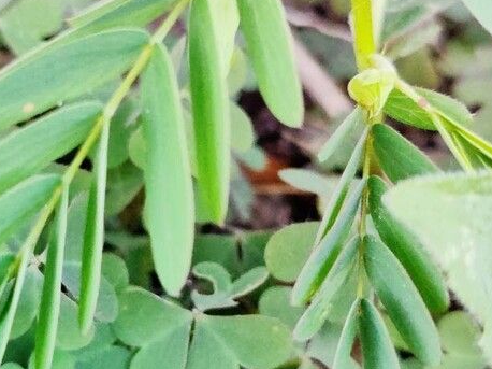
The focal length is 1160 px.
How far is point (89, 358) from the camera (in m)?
0.176
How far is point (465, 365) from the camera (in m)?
0.178
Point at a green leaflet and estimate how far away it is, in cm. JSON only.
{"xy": [167, 172], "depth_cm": 13.4}
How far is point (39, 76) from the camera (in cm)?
13.5
